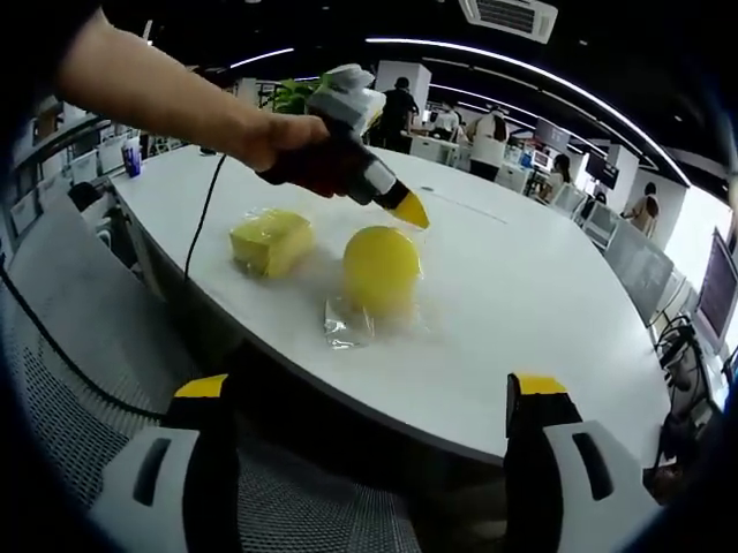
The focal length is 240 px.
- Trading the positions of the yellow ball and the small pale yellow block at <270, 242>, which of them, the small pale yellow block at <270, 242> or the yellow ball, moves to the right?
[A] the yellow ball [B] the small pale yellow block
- B
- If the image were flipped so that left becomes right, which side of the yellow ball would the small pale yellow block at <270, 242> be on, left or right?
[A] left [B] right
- B
